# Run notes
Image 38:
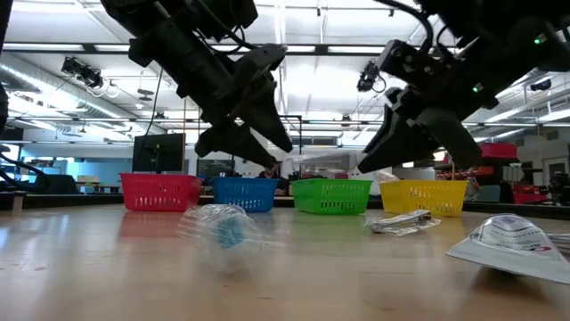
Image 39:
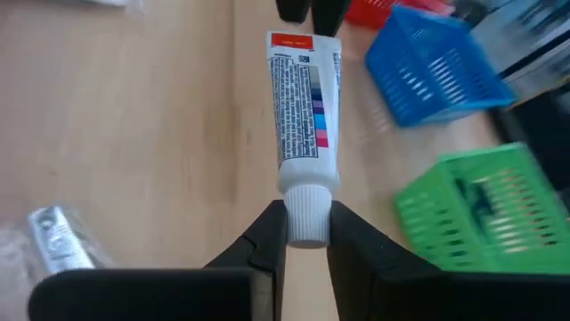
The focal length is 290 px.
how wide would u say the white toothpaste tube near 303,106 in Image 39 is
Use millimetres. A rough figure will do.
About 22 millimetres, judging by the image.
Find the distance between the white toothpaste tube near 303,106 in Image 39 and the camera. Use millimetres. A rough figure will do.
113 millimetres, roughly.
